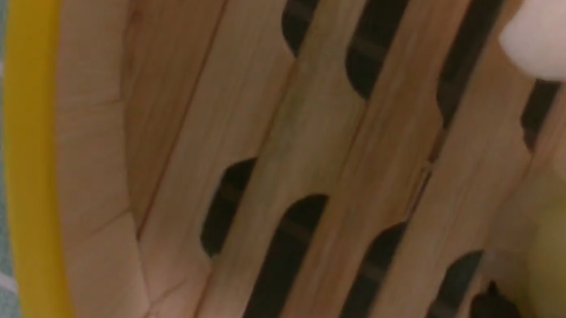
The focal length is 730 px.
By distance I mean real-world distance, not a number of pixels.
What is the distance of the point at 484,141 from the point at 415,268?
0.024m

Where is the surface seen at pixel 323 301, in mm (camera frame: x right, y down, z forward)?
(7, 25, 127)

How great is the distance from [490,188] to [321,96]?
1.26 inches

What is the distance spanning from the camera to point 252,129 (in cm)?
12.4

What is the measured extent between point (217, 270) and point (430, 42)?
5.3 centimetres

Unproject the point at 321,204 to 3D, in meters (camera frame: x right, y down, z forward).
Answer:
(0.007, 0.008, 0.125)

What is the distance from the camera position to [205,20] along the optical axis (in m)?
0.121

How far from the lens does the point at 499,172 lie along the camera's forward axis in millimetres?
121

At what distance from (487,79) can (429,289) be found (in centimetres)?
3.7

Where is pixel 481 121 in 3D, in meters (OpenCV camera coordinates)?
(0.033, -0.006, 0.121)

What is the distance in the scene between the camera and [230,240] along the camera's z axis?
0.126 meters

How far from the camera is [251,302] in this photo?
127 millimetres

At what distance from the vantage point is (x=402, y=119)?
4.82 inches

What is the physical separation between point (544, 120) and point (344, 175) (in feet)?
0.111

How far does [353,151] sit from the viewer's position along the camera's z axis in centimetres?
12.4

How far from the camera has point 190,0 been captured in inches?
4.73

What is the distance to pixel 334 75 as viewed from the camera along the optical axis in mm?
123
